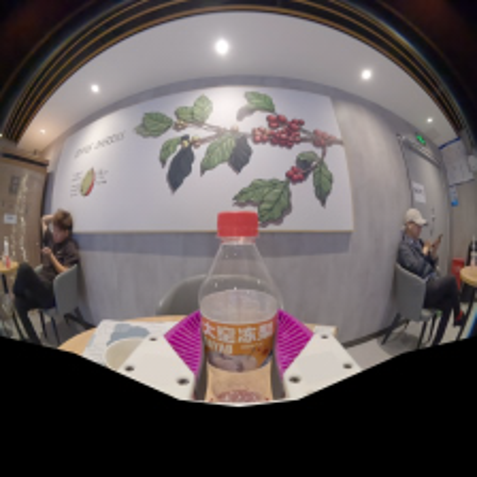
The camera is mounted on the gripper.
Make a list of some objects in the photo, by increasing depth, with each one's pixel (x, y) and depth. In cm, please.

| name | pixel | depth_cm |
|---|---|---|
| gray chair | [182, 299] | 96.1 |
| coffee plant wall mural | [260, 128] | 117.6 |

